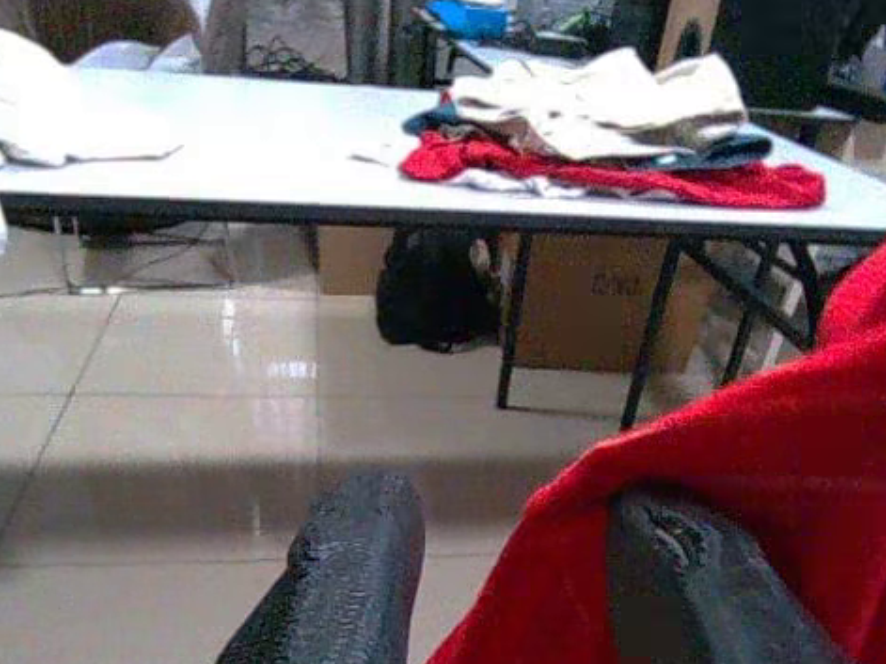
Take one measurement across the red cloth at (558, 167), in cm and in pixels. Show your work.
True size ≈ 49.9 cm
Endpoints: (408, 154), (824, 191)
Apparent size = √((824 − 408)² + (191 − 154)²) = 418 px
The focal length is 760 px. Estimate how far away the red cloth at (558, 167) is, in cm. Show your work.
Distance = focal length × true size ÷ apparent size = 760 × 49.9 ÷ 418 = 90.7 cm
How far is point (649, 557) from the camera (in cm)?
7.5
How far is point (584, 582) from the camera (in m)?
0.097
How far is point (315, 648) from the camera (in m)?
0.062
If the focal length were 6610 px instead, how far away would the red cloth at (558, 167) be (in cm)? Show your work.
Distance = focal length × true size ÷ apparent size = 6610 × 49.9 ÷ 418 = 789.1 cm
